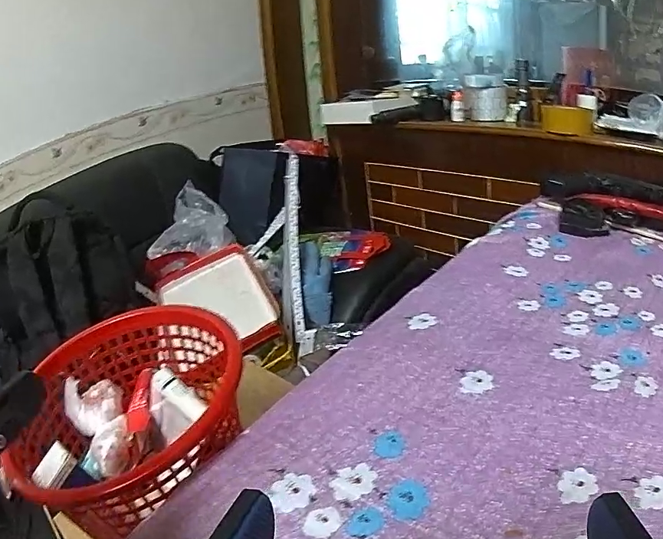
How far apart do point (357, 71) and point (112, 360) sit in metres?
1.14

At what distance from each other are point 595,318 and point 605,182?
12.76 inches

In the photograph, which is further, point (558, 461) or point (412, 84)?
point (412, 84)

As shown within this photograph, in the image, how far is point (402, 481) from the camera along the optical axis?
0.767ft

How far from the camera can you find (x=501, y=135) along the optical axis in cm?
91.6

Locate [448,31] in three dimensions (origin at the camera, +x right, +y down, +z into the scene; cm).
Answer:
(27.2, -65.9, 113.3)

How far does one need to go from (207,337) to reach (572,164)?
75.9 centimetres

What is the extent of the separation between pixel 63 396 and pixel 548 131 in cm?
89.2

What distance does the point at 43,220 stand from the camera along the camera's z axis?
78.1cm

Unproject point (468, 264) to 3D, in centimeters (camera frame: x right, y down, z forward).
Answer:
(13.9, -0.7, 46.7)

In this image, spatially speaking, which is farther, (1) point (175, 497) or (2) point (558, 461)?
(1) point (175, 497)

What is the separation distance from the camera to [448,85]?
1097 mm

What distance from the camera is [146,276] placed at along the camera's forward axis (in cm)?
105.4

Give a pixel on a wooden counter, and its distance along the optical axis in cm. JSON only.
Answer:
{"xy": [561, 155], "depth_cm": 83.0}

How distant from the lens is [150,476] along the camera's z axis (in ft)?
0.76

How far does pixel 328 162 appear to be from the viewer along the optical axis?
4.142 feet

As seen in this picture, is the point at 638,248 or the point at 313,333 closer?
the point at 638,248

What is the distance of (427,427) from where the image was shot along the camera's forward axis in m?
0.27
